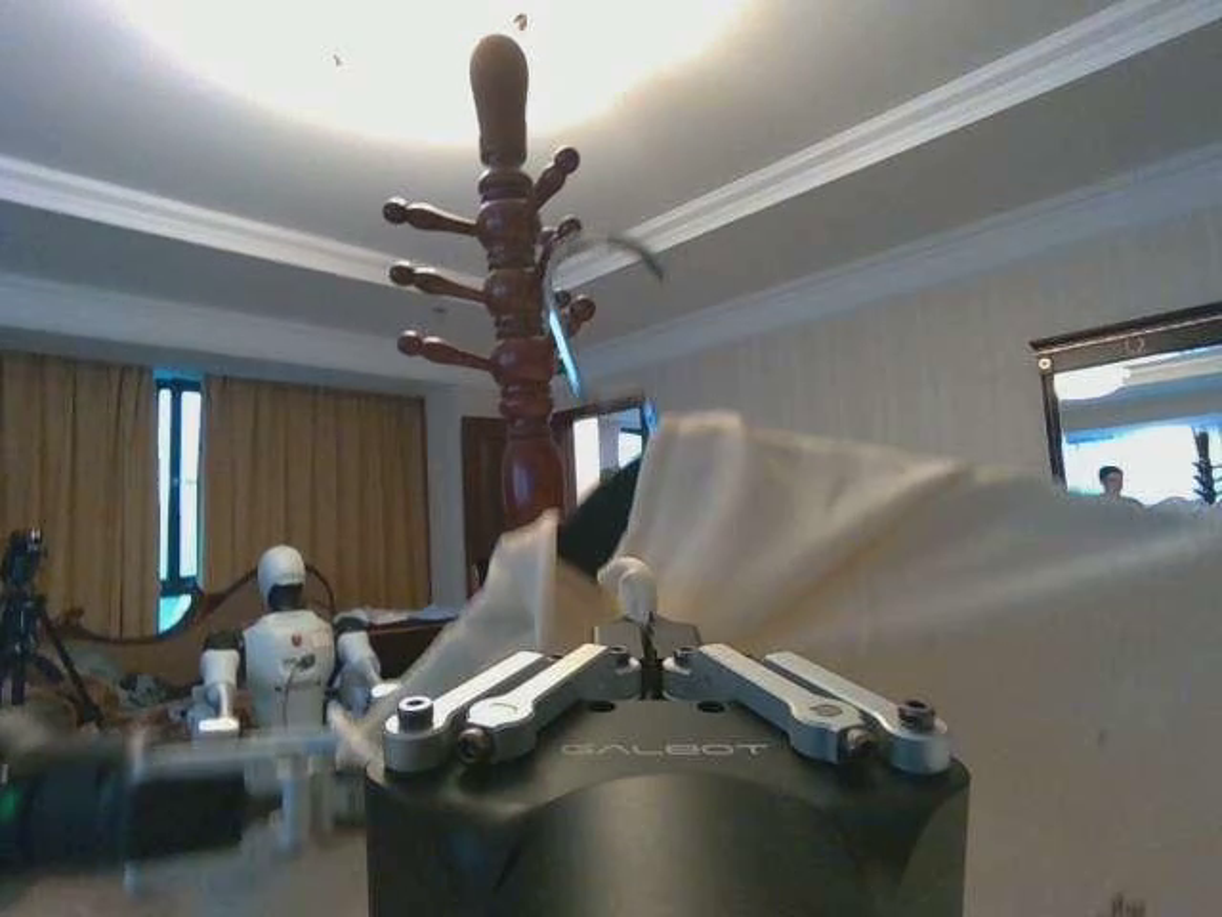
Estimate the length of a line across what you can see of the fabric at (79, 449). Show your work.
Real span ≈ 130.2 cm
Edge pixels: (79, 362), (79, 606)
Span in pixels = 606 − 362 = 244 px
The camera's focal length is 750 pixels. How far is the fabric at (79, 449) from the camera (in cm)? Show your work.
Depth = focal length × real span ÷ span in pixels = 750 × 130.2 ÷ 244 = 400.2 cm
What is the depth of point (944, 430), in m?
3.537
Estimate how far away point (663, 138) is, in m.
2.803
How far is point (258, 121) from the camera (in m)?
2.607
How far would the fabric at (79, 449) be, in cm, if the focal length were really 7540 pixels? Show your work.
Depth = focal length × real span ÷ span in pixels = 7540 × 130.2 ÷ 244 = 4023.4 cm
